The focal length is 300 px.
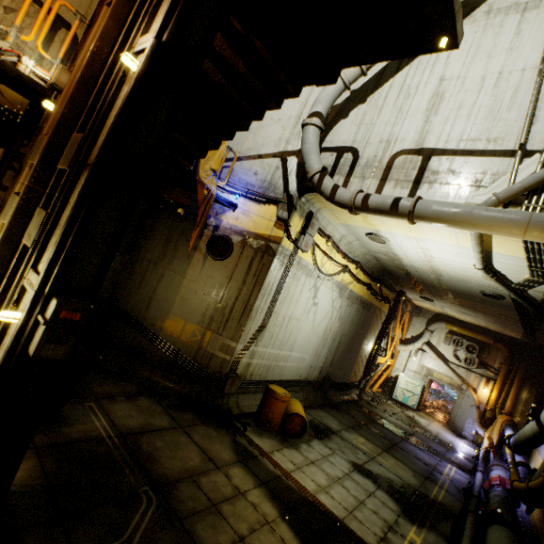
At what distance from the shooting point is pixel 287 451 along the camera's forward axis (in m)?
8.32

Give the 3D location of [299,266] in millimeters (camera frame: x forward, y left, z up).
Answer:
(10344, -969, 180)

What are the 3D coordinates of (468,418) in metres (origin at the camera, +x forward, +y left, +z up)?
(19.00, -12.67, -9.43)

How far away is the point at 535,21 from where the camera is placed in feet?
21.8

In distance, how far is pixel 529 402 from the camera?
17842 millimetres

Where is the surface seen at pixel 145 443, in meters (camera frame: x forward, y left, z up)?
(6.32, 2.62, -3.57)

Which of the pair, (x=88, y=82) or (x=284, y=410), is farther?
(x=284, y=410)

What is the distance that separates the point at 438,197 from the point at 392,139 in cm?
220

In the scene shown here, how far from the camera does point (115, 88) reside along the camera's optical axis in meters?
3.65

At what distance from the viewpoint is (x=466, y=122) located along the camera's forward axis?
22.6ft

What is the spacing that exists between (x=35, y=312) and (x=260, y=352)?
24.5ft

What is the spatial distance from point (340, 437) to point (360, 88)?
11.7 meters

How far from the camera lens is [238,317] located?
361 inches

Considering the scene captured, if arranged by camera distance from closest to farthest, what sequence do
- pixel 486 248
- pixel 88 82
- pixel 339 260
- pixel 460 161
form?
pixel 88 82
pixel 460 161
pixel 486 248
pixel 339 260

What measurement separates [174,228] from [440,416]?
916 inches

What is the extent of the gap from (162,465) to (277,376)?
5.78m

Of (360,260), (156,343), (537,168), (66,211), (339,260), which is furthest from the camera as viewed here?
(360,260)

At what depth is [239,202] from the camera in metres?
9.48

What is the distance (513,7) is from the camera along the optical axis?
704cm

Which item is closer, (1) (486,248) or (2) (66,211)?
(2) (66,211)

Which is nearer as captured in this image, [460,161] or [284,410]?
[460,161]

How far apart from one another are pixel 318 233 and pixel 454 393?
4305 centimetres

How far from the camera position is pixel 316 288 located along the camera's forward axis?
1153cm
